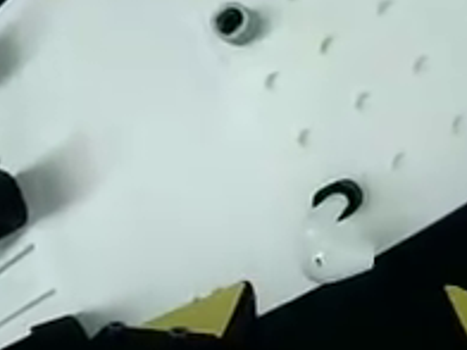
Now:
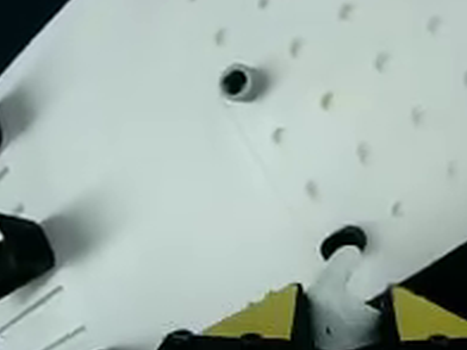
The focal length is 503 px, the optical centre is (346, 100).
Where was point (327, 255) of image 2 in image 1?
[318, 210]
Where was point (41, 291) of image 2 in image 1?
[12, 251]
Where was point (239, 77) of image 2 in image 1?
[234, 16]
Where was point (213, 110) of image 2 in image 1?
[203, 53]
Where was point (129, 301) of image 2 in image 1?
[104, 261]
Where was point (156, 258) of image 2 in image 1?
[134, 213]
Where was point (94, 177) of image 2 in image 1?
[74, 126]
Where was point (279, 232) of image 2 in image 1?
[268, 184]
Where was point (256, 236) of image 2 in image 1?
[243, 190]
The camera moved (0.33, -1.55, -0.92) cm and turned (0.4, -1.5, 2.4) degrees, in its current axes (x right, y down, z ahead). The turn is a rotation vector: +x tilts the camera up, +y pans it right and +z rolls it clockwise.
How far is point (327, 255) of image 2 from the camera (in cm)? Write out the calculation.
Same point in image 1: (318, 210)
Lens distortion: too large to triangulate
Depth by eye ~ 14.9 cm
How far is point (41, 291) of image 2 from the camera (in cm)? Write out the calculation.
Same point in image 1: (12, 251)
Lens distortion: too large to triangulate
Depth by eye ~ 18.2 cm
